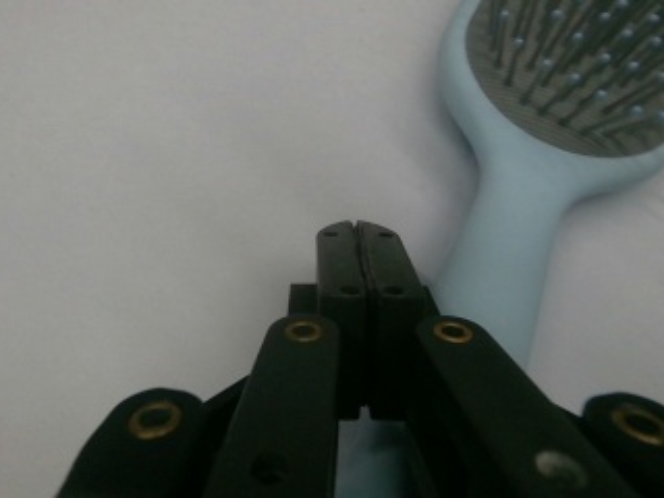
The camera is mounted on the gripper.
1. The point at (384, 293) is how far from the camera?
74 mm
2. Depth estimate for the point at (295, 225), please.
125 mm
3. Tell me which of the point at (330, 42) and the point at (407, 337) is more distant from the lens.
the point at (330, 42)
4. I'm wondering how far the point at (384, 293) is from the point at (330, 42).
112 mm
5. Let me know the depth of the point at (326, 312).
75 mm
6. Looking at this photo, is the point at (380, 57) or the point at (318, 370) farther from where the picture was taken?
the point at (380, 57)
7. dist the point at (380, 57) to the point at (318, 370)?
123 mm
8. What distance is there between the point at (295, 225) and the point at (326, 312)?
53 mm
